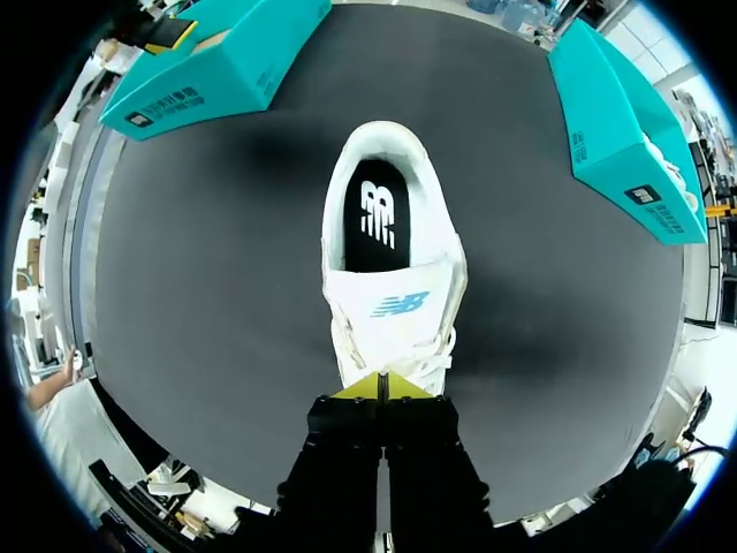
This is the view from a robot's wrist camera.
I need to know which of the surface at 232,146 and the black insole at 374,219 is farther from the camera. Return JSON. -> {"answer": "surface at 232,146"}
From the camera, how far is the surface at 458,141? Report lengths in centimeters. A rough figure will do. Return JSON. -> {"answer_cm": 24}
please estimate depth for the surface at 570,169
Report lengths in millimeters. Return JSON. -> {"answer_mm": 238}
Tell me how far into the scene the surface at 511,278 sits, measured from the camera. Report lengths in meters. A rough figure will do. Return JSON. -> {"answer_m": 0.25}
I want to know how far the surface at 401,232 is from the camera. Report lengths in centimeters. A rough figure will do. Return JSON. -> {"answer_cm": 21}
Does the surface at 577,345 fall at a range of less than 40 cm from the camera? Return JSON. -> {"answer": true}
